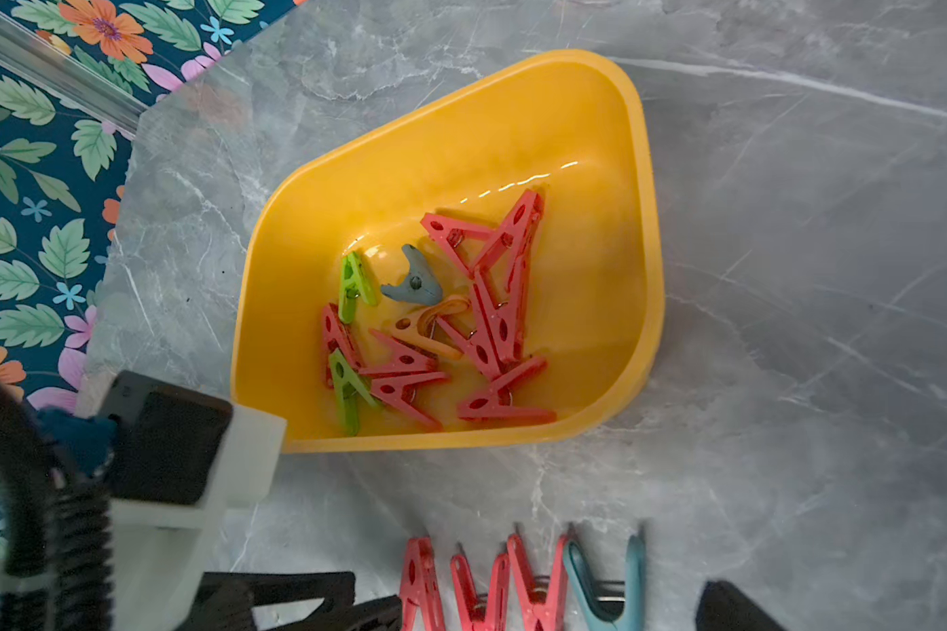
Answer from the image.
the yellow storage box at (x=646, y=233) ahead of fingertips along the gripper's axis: 4.1 in
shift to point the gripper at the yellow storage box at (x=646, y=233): Right: 2.6 in; up: 1.9 in
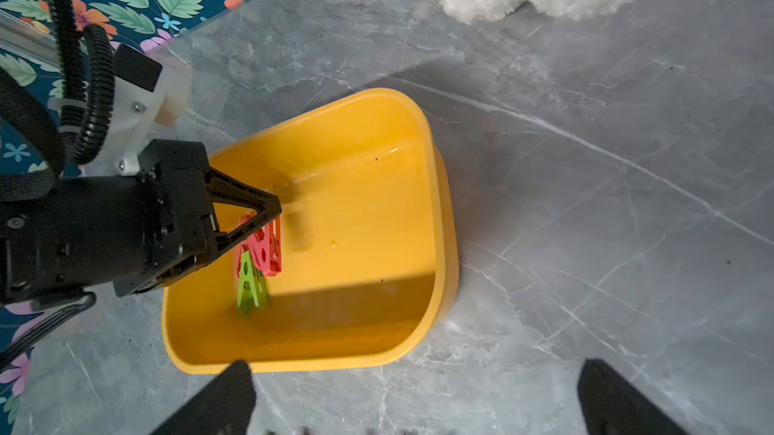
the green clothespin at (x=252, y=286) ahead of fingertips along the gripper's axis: 6.6 in
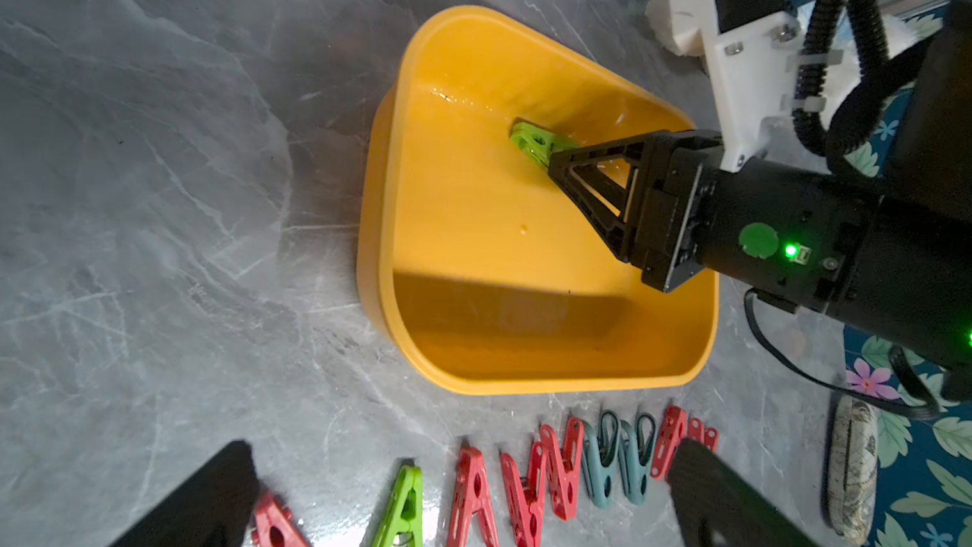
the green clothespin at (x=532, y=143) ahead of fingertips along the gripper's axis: 7.8 in
